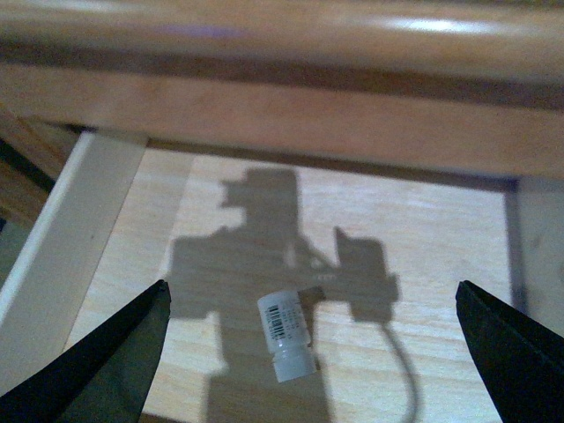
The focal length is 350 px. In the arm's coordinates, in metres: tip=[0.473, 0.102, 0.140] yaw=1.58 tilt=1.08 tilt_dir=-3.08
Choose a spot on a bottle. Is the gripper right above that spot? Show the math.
Bottle: pixel (285, 335)
Spot straight below the gripper: (315, 370)
Gap right in the picture ≈ -0.019 m
Gap up in the picture ≈ 0.020 m
Picture right, in the arm's axes = (cos(yaw), sin(yaw)) = (cos(1.58), sin(1.58)) = (-0.009, 1.000)
Picture up, in the arm's axes = (-sin(yaw), cos(yaw)) = (-1.000, -0.009)
Move = gap right × picture right + gap up × picture up = -0.019 × (-0.009, 1.000) + 0.020 × (-1.000, -0.009) = (-0.020, -0.019) m
Target = tip + move = (0.473, 0.102) + (-0.020, -0.019) = (0.453, 0.083) m
Distance to move = √((-0.020)² + (-0.019)²) = 0.028 m
Lined up (within 0.02 m)? 0.028 ≥ 0.02, so no
